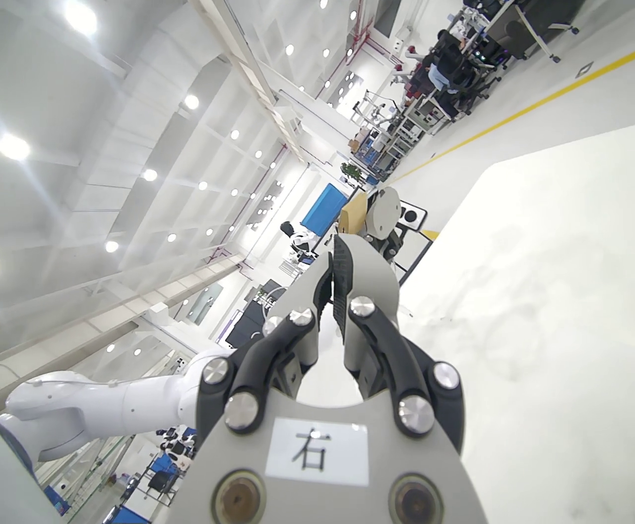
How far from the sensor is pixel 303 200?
22.826ft

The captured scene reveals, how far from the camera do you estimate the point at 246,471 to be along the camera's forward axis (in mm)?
54

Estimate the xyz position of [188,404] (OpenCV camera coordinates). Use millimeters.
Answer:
(-260, 322, 456)

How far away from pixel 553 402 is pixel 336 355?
1.858 feet

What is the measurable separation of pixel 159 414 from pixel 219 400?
22.84 inches

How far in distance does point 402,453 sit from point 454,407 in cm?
2.3

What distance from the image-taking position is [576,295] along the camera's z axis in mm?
229

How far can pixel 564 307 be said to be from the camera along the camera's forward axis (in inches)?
9.14

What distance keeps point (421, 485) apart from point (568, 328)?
28.3 centimetres

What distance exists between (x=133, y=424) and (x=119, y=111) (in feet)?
12.516

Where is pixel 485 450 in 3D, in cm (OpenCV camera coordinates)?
(16.8, 20.5, 21.5)

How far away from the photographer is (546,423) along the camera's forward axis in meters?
0.184

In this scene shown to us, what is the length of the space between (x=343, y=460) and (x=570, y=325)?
29.7cm

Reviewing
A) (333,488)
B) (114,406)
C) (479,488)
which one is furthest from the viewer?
(114,406)

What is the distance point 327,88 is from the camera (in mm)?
6741

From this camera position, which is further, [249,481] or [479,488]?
[479,488]

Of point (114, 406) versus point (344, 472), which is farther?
point (114, 406)

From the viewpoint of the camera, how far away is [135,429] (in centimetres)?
45.2

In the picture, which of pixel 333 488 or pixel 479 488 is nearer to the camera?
pixel 333 488

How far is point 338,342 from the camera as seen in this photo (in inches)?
29.64

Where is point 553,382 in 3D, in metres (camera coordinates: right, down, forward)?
(0.221, 0.128, 0.200)

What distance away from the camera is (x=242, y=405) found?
0.212 ft

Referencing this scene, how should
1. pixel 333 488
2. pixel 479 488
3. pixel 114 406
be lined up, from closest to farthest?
pixel 333 488, pixel 479 488, pixel 114 406
